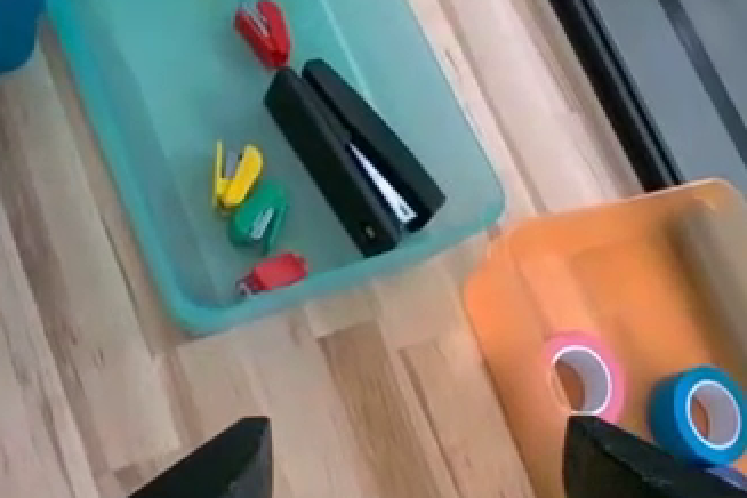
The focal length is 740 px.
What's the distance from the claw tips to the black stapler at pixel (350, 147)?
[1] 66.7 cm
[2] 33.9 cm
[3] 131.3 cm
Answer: 2
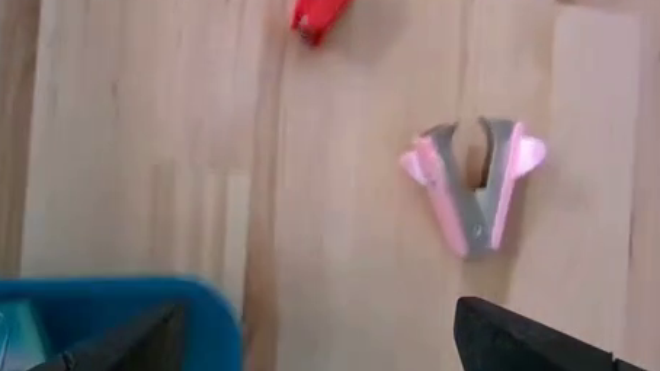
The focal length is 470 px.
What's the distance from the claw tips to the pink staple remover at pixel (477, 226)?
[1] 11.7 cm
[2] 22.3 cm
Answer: 1
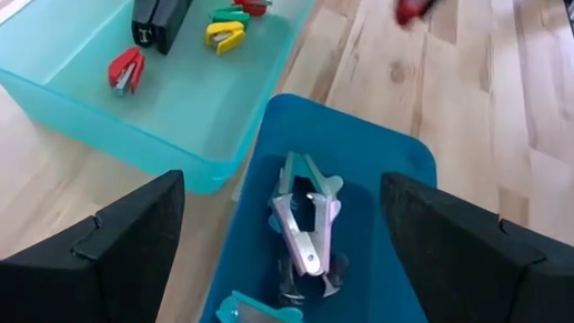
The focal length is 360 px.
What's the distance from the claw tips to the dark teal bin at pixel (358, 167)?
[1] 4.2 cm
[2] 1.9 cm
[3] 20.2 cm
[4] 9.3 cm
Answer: 3
